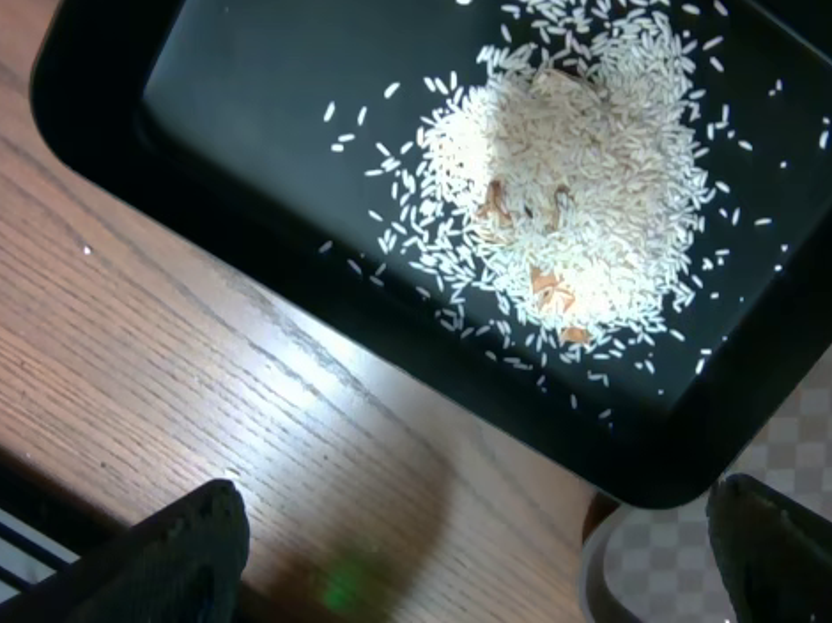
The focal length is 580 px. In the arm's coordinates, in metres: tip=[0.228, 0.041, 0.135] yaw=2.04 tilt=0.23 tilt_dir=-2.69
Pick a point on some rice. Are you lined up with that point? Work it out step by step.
Rice: at (567, 197)
Spot straight below the gripper: (470, 310)
Gap right in the picture ≈ 0.037 m
Gap up in the picture ≈ 0.046 m
Picture right, in the arm's axes = (cos(yaw), sin(yaw)) = (cos(2.04), sin(2.04)) = (-0.452, 0.892)
Picture up, in the arm's axes = (-sin(yaw), cos(yaw)) = (-0.892, -0.452)
Move = gap right * picture right + gap up * picture up = 0.037 * (-0.452, 0.892) + 0.046 * (-0.892, -0.452) = (-0.058, 0.012) m
Target = tip + move = (0.228, 0.041) + (-0.058, 0.012) = (0.170, 0.053) m
Length of the move = sqrt((-0.058)^2 + 0.012^2) = 0.059 m
Lined up (within 0.02 m)? 0.059 >= 0.02, so no
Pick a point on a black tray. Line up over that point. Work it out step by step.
Black tray: at (257, 108)
Spot straight below the gripper: (470, 310)
Gap right in the picture ≈ -0.081 m
Gap up in the picture ≈ 0.078 m
Picture right, in the arm's axes = (cos(yaw), sin(yaw)) = (cos(2.04), sin(2.04)) = (-0.452, 0.892)
Picture up, in the arm's axes = (-sin(yaw), cos(yaw)) = (-0.892, -0.452)
Move = gap right * picture right + gap up * picture up = -0.081 * (-0.452, 0.892) + 0.078 * (-0.892, -0.452) = (-0.033, -0.108) m
Target = tip + move = (0.228, 0.041) + (-0.033, -0.108) = (0.195, -0.067) m
Length of the move = sqrt((-0.033)^2 + (-0.108)^2) = 0.113 m
Lined up already (within 0.02 m)? 0.113 >= 0.02, so no
